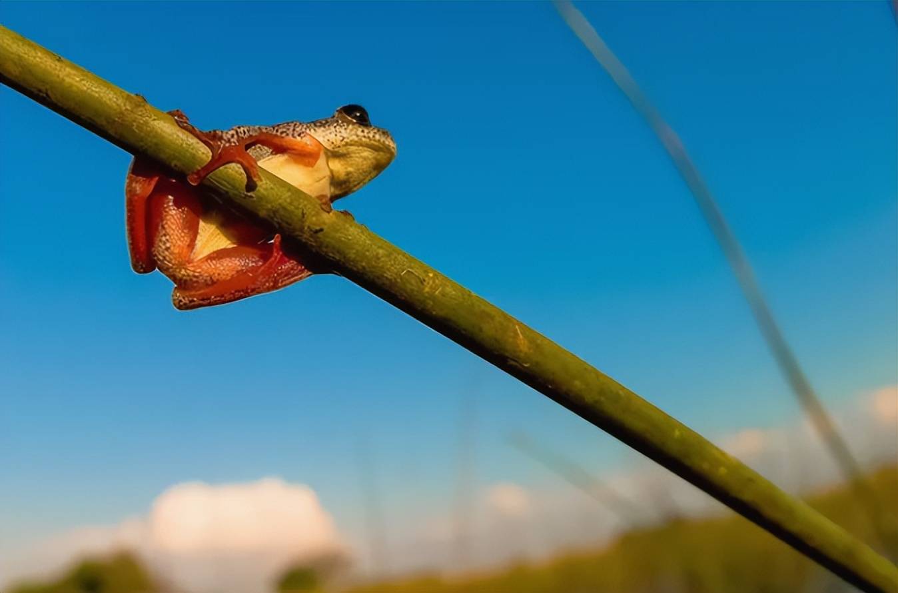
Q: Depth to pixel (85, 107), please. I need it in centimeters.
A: 8.8 cm
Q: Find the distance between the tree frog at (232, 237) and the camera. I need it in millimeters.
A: 123 mm
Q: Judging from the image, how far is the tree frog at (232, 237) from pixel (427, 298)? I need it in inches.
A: 1.6 in
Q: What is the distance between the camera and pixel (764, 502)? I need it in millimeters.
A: 93 mm
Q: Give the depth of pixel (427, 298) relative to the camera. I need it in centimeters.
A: 8.7 cm
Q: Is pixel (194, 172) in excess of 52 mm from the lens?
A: yes
